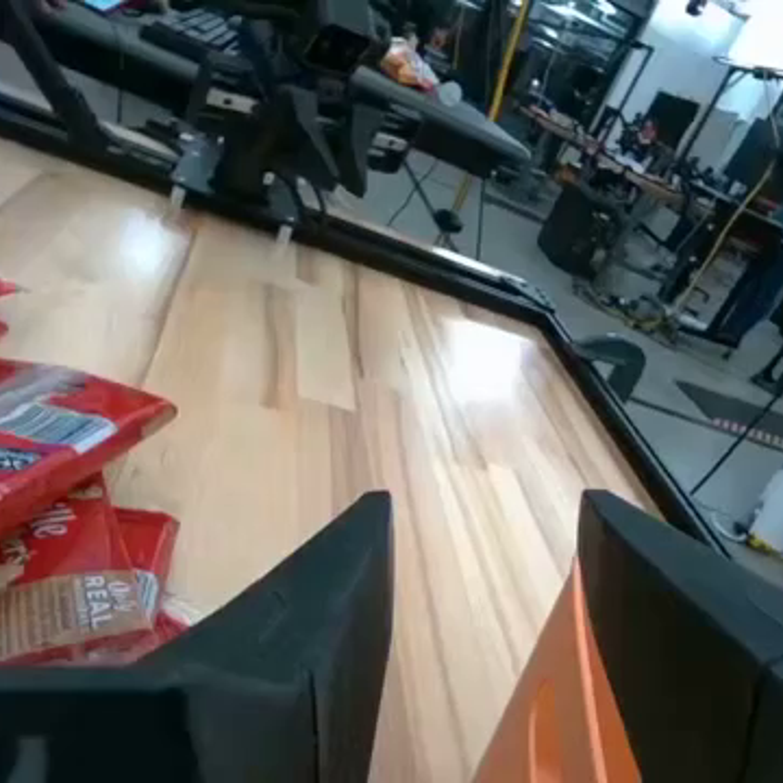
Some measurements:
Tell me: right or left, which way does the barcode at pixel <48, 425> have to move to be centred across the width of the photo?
right
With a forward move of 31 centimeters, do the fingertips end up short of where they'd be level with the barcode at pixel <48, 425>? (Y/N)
N
